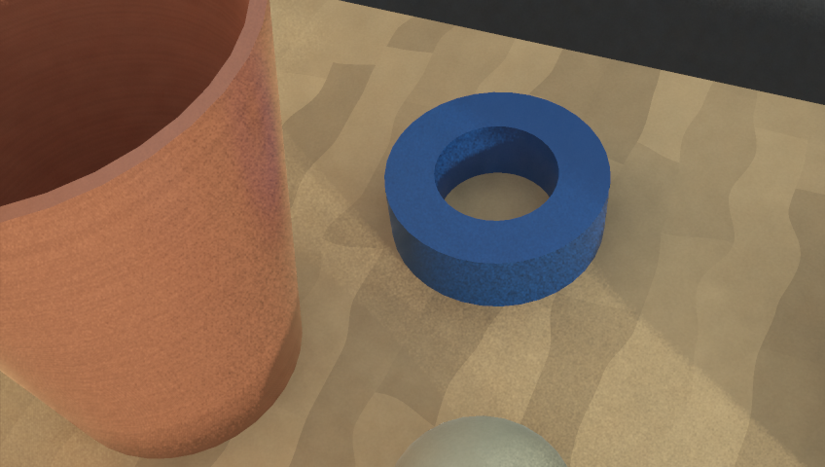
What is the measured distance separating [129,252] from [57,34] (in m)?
0.080

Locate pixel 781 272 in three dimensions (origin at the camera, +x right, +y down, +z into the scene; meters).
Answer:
(0.094, 0.010, 0.236)

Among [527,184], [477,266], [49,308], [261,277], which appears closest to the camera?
[49,308]

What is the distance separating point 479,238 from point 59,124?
102 millimetres

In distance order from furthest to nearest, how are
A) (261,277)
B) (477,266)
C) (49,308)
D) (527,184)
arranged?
(527,184)
(477,266)
(261,277)
(49,308)

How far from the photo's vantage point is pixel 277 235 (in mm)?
186

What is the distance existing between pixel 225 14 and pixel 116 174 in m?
0.065

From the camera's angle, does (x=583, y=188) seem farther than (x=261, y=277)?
Yes

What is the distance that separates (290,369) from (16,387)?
0.233 feet

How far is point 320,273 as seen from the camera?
0.815ft

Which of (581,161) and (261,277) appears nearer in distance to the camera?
(261,277)

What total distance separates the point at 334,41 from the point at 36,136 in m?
0.116

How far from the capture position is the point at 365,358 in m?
0.232

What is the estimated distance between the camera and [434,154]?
0.804ft

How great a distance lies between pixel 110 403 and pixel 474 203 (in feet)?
0.373

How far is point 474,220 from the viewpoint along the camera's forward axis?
23.1 centimetres

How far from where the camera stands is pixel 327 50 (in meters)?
0.302

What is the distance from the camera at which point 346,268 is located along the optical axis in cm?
24.9

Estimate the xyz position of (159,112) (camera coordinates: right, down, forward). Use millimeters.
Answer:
(-60, -29, 219)

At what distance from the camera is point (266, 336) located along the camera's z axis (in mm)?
201

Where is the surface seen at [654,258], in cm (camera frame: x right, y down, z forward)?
(6.3, 0.6, 24.2)

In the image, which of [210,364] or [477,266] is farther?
[477,266]

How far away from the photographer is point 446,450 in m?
0.175
